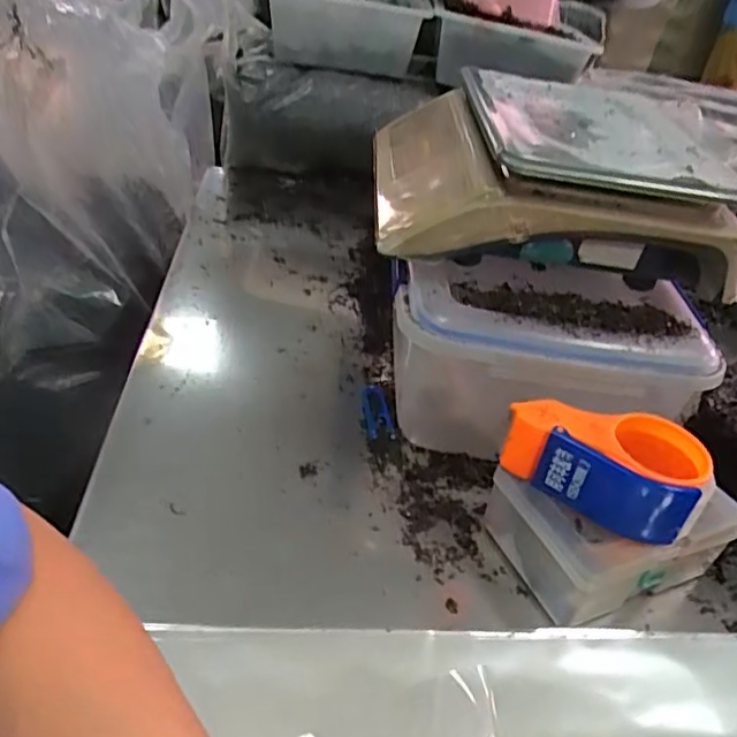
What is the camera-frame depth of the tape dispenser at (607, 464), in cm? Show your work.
Edge pixels: (510, 405), (713, 492)
Actual span parallel to the image plane ≈ 17.9 cm
Span in the image = √((713 - 510)² + (492 - 405)²) = 221 px
Focal length ≈ 670 px
Distance = focal length · actual span / span in the image = 670 · 17.9 / 221 = 54.3 cm
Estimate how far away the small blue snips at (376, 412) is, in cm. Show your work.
Edge pixels: (367, 384), (377, 439)
Actual span parallel to the image plane ≈ 5.8 cm
Span in the image = √((377 - 367)² + (439 - 384)²) = 56 px
Distance = focal length · actual span / span in the image = 670 · 5.8 / 56 = 69.4 cm
